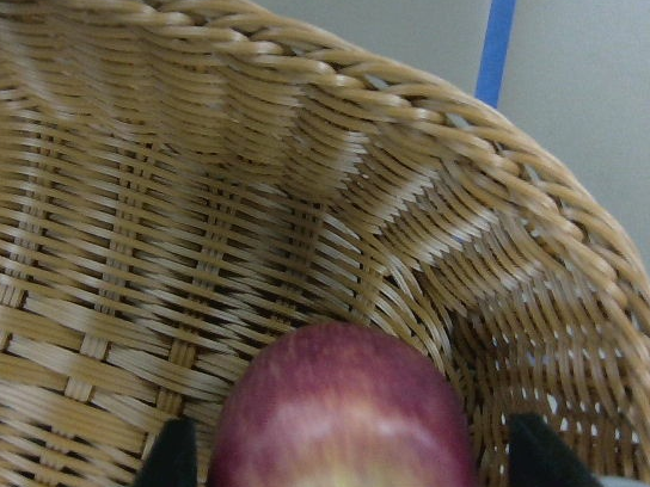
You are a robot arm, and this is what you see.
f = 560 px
Query: Please report the distance between the lens and pixel <83, 303>.
A: 31.5 centimetres
B: 12.5 centimetres
C: 49.9 centimetres
D: 19.8 centimetres
Result: D
Query: So how far away from us is pixel <246, 22> in this picture?
A: 7.6 centimetres
B: 14.6 centimetres
C: 28.2 centimetres
Result: B
Query: need distance pixel <327, 75> to pixel <502, 436>
A: 8.7 centimetres
B: 5.7 centimetres
C: 13.3 centimetres
Result: C
Query: Need depth of pixel <327, 75> from the camera.
A: 14.8 centimetres
B: 4.0 centimetres
C: 7.7 centimetres
D: 28.5 centimetres
Result: A
Query: Measure pixel <246, 22> to pixel <418, 137>, straight line.
A: 3.1 centimetres
B: 10.3 centimetres
C: 5.6 centimetres
D: 1.7 centimetres
Result: C
